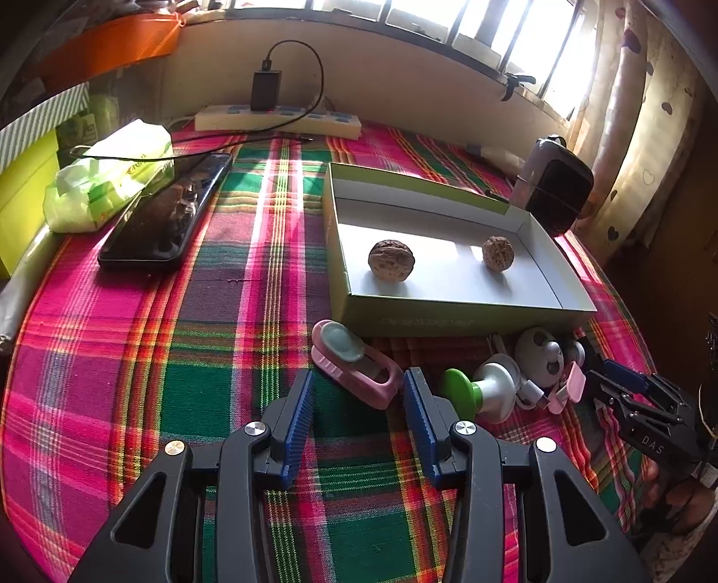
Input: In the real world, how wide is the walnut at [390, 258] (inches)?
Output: 1.1 in.
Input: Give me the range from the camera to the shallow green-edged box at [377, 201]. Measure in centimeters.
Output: 24.3 cm.
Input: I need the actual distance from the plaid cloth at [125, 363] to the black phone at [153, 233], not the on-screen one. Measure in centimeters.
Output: 9.4 cm.
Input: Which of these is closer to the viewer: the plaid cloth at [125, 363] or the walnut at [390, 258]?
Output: The plaid cloth.
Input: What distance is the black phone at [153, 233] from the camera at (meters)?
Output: 0.150 m.
